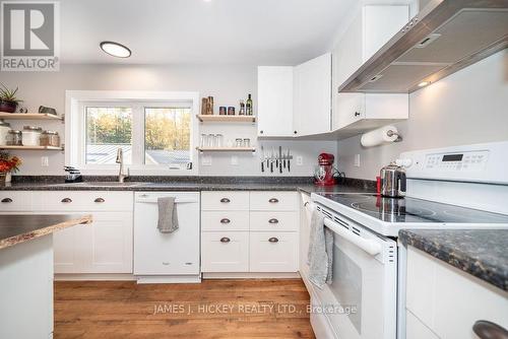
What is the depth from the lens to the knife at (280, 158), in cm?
276.0
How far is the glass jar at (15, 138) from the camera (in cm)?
260.9
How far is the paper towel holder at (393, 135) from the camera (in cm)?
160.6
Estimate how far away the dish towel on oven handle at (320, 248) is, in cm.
117.0
